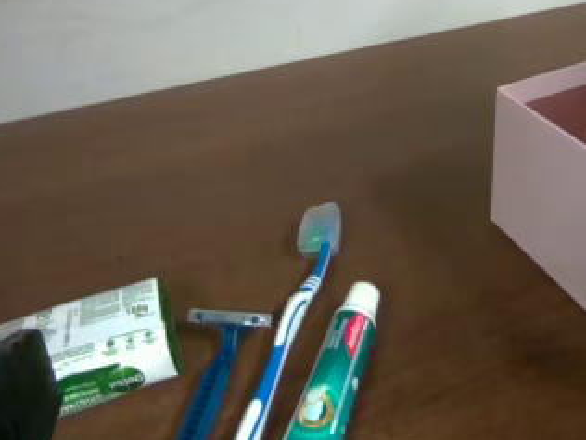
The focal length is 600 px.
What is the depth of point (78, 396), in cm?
28.5
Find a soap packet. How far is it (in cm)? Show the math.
Location: (91, 340)
Opposite edges: (72, 302), (105, 402)
Size in the image = sqrt((105 - 72)^2 + (402 - 302)^2) = 105 px
Physical size: about 5.4 cm
Depth = focal length * physical size / size in the image = 600 * 5.4 / 105 = 30.9 cm
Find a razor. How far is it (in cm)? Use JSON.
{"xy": [223, 322], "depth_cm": 31.3}
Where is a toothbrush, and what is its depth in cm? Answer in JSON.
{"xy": [314, 236], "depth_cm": 36.9}
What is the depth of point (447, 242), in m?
0.371
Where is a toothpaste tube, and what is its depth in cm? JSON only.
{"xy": [334, 370], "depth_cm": 27.3}
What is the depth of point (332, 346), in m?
0.285
